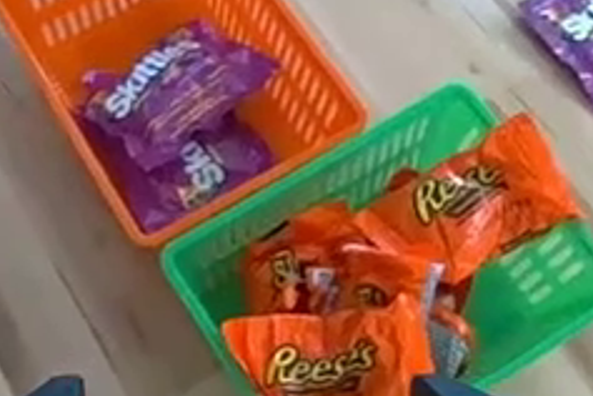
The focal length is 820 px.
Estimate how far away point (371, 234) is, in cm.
33.6
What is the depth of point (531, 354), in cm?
30.8
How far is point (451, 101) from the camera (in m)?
0.346
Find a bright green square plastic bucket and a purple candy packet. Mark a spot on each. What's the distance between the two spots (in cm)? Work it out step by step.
Bright green square plastic bucket: at (546, 291), depth ≈ 35.4 cm
Purple candy packet: at (201, 71), depth ≈ 38.4 cm
Difference across the image ≈ 18.2 cm
Depth difference = 38.4 − 35.4 = 3.0 cm
Straight-line distance = √(difference across the image² + depth difference²) = √(18.2² + 3.0²) = 18.4 cm
